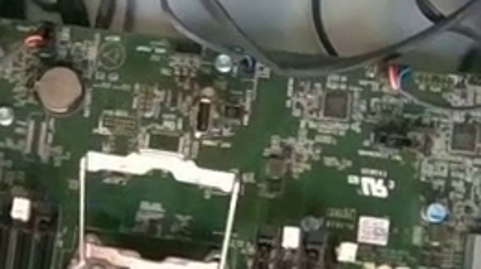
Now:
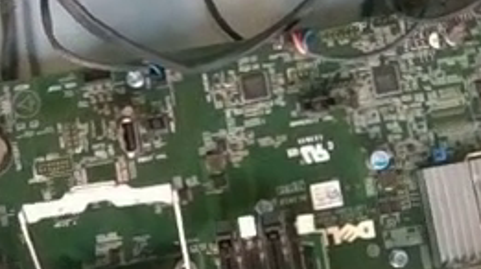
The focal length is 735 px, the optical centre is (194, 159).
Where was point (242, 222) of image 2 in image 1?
[287, 231]
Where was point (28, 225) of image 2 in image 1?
[86, 172]
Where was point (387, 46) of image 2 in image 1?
[476, 106]
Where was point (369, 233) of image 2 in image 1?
out of view
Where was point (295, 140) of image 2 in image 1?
[359, 169]
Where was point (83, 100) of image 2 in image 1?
[167, 68]
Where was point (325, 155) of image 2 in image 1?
[383, 192]
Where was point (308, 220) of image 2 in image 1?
[350, 249]
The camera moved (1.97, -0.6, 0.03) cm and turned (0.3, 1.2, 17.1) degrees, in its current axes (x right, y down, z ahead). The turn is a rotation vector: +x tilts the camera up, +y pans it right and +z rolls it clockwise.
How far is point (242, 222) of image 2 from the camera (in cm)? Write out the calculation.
In image 1: (287, 231)
Lens distortion: small
With the camera's turn undone = (287, 231) rotated by (-0.3, -1.2, -17.1) degrees = (289, 206)
Shift in x = 289 - 242 = 47 px
Pixels from centre = 289 - 194 = 95 px
Depth = (focal length · move right - pixels from centre · move ahead) / shift = (735 · 1.97 - 95 · 0.03) / 47 = (1447.95 - 2.85) / 47 = 1445.1 / 47 = 30.7 cm
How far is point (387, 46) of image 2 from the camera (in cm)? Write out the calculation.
In image 1: (476, 106)
Lens distortion: small
With the camera's turn undone = (476, 106) rotated by (-0.3, -1.2, -17.1) degrees = (431, 33)
Shift in x = 431 - 387 = 44 px
Pixels from centre = 431 - 194 = 237 px
Depth = (focal length · move right - pixels from centre · move ahead) / shift = (735 · 1.97 - 237 · 0.03) / 44 = (1447.95 - 7.11) / 44 = 1440.84 / 44 = 32.7 cm
